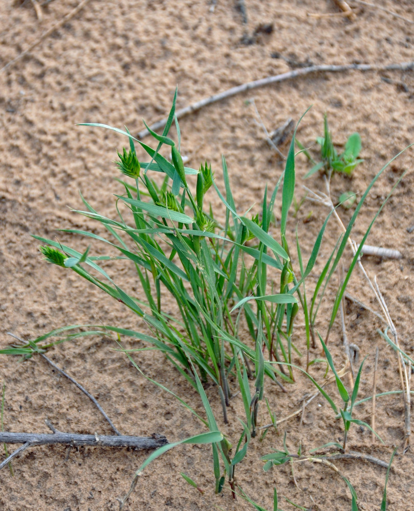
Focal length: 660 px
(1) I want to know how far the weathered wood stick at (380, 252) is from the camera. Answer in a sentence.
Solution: By my estimate, the weathered wood stick at (380, 252) is 42.0 centimetres from the camera.
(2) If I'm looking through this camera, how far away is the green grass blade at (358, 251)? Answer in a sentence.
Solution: The camera sees the green grass blade at (358, 251) at a depth of 32.9 centimetres.
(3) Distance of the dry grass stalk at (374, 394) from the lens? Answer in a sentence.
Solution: The distance between the lens and the dry grass stalk at (374, 394) is 35.8 centimetres.
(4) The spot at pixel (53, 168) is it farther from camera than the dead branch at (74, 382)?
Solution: Yes.
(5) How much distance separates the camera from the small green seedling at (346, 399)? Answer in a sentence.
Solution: Measured from the camera, the small green seedling at (346, 399) is 32.3 centimetres away.
